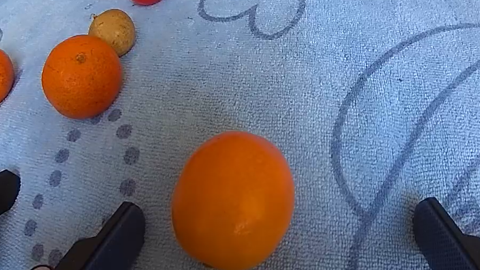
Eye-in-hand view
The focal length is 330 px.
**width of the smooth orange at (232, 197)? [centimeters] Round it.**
To grasp the smooth orange at (232, 197), the gripper must open about 3 centimeters.

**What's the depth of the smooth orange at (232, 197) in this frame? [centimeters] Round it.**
Relative to the camera, the smooth orange at (232, 197) sits at a depth of 9 centimeters.

